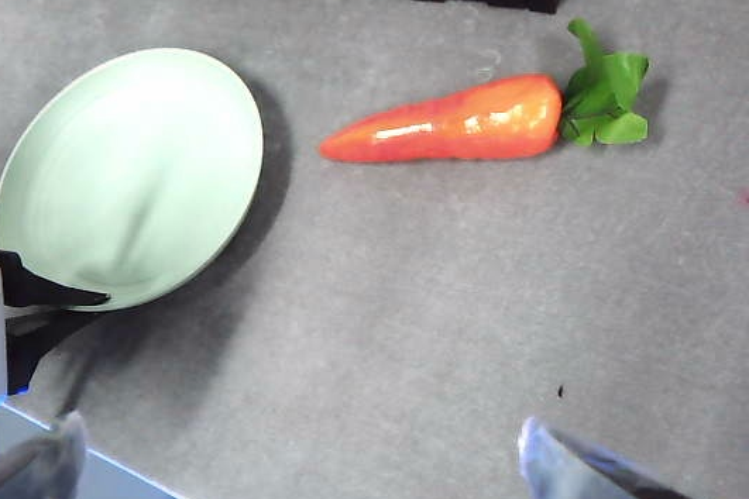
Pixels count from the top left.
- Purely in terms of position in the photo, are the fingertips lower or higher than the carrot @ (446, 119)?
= lower
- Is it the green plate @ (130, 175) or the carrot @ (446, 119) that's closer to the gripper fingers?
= carrot
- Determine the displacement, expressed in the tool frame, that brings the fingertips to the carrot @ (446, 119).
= right by 76 mm, then up by 46 mm, then forward by 249 mm
